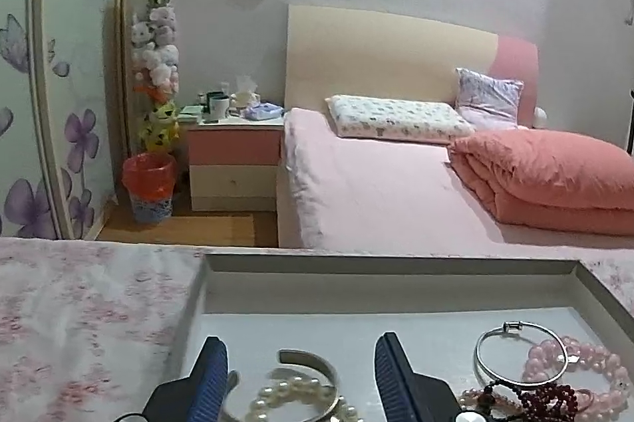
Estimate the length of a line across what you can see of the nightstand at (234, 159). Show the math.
Real size ≈ 46.1 cm
Endpoints: (234, 117), (234, 211)
Apparent size = 211 − 117 = 94 px
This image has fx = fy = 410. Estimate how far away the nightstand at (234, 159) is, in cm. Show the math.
Distance from the camera = focal length × real size / apparent size = 410 × 46.1 / 94 = 201.1 cm
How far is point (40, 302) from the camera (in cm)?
27.3
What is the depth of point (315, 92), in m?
2.023
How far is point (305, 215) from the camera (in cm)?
116.2
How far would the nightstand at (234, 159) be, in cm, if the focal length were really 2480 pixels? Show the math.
Distance from the camera = focal length × real size / apparent size = 2480 × 46.1 / 94 = 1216.3 cm
